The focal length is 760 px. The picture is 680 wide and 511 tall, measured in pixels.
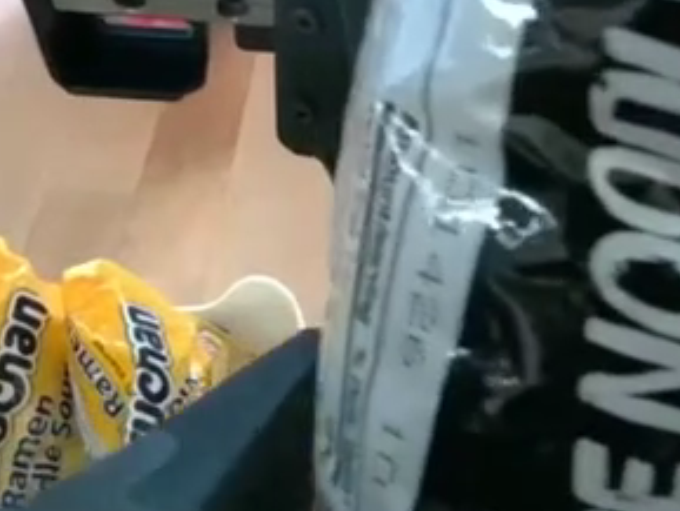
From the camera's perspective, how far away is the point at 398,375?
0.216ft

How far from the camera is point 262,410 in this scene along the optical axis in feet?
0.261

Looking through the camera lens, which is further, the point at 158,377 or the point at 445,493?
the point at 158,377

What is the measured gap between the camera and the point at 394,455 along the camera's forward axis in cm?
6.7

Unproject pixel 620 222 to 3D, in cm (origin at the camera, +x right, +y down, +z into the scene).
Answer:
(2.1, -0.2, 5.6)

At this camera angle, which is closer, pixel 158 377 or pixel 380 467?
pixel 380 467

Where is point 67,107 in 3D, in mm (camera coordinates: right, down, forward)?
(-152, -84, 442)

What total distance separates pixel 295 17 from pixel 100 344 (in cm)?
14.6

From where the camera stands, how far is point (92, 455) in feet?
0.836

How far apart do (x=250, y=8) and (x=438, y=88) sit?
0.108 m

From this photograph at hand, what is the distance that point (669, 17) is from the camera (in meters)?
0.053

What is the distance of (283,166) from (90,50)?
23.5 centimetres

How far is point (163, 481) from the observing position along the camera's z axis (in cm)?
6.6

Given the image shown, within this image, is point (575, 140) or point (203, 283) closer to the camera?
point (575, 140)

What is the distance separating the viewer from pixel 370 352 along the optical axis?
0.223 ft

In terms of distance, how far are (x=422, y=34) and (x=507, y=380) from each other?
0.029 m

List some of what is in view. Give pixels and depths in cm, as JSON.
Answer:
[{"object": "black packet", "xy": [669, 196], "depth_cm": 5.5}]

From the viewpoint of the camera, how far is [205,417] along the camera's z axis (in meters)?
0.079
